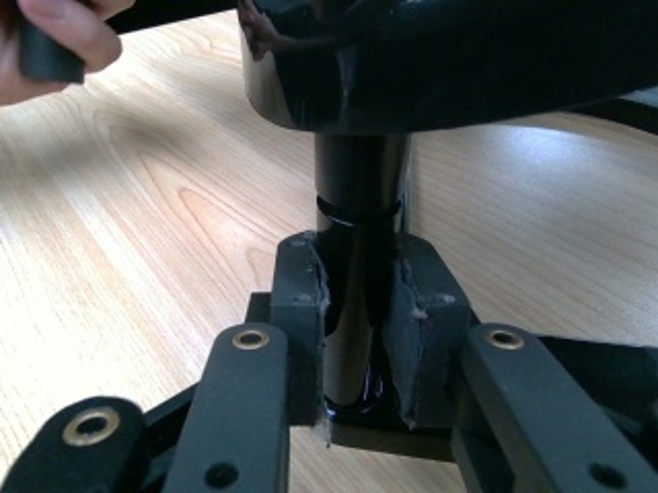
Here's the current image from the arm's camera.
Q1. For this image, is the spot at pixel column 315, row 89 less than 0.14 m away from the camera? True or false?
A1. true

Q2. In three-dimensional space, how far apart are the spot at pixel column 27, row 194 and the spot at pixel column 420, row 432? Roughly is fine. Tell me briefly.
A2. I get 0.22 m.

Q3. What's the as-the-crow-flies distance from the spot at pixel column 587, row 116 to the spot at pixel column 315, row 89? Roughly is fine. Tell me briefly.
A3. approx 0.27 m

